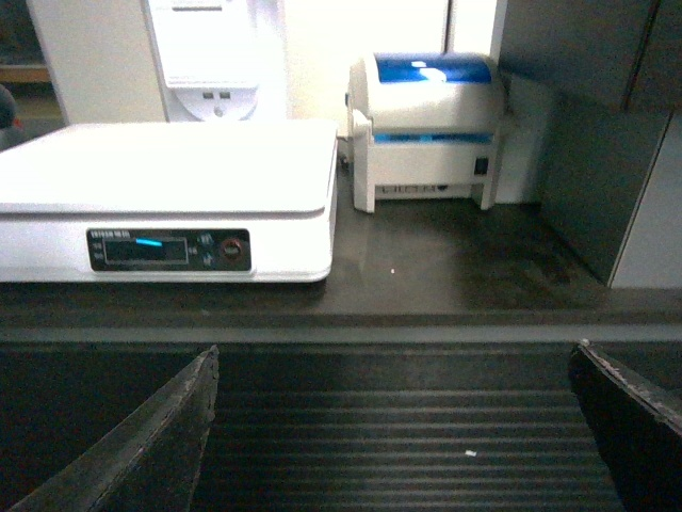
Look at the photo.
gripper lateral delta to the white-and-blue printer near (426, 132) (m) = right 0.071
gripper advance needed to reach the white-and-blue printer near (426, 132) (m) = 0.415
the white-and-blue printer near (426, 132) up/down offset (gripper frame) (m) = down 0.043
